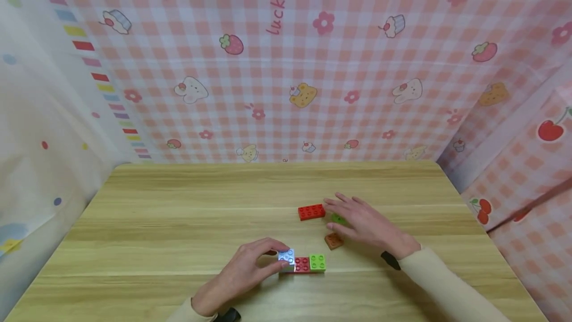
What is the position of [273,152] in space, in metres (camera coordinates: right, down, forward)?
(-0.043, -0.030, 0.675)

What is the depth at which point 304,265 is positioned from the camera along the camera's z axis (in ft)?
1.543

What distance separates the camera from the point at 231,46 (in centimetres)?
45.6

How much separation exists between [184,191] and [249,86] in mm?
357

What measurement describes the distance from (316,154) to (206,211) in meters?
0.359

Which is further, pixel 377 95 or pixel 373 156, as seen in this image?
pixel 373 156

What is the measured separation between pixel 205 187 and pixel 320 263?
1.219 feet

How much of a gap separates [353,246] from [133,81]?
63.1 centimetres

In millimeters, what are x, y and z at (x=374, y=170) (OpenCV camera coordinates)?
(261, 32, 672)

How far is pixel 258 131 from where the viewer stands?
24.35 inches

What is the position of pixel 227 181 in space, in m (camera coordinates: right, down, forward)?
(-0.174, 0.065, 0.638)

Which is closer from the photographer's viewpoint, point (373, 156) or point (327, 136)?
point (327, 136)

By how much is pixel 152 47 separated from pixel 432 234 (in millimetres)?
754

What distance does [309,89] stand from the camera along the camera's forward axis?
0.526 metres

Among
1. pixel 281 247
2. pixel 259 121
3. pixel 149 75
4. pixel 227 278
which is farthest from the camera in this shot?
pixel 259 121

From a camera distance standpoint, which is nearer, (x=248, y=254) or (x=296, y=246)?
(x=248, y=254)

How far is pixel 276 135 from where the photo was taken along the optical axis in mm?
629

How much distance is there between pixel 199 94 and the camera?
0.525m

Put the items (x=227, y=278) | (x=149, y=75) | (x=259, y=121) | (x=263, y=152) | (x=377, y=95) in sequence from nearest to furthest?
(x=227, y=278)
(x=149, y=75)
(x=377, y=95)
(x=259, y=121)
(x=263, y=152)

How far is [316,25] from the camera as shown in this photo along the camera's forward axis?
0.425 metres

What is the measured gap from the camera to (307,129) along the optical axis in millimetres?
611

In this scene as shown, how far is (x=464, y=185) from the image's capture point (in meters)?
0.658

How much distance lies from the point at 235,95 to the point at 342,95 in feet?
0.839
